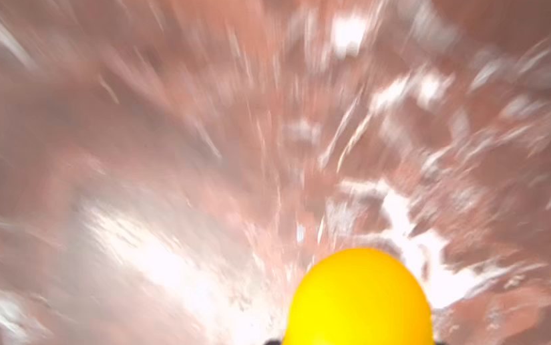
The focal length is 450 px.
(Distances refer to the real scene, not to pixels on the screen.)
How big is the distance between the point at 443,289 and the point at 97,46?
0.24 metres

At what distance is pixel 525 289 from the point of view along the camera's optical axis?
233mm

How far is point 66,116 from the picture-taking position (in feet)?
0.95

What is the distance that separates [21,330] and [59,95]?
13.0 cm

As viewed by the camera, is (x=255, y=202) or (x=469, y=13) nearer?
(x=469, y=13)

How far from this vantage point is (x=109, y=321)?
0.966ft

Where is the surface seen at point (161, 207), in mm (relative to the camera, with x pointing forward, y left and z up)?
(281, 63, -16)

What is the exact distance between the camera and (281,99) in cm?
25.7

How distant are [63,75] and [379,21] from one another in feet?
0.62

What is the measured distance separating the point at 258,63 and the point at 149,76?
2.59 inches

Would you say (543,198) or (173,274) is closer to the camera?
(543,198)

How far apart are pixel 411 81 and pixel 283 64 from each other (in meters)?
0.07

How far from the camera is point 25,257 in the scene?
1.000 feet

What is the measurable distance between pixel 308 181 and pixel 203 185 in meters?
0.06

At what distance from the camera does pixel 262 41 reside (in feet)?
0.84

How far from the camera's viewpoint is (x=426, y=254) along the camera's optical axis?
9.63 inches

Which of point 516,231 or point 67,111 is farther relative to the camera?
point 67,111

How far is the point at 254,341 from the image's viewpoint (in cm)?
27.4

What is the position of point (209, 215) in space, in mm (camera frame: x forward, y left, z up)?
(274, 35, -21)

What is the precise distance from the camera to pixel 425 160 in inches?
9.45

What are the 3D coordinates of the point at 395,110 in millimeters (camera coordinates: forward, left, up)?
(242, -67, 33)
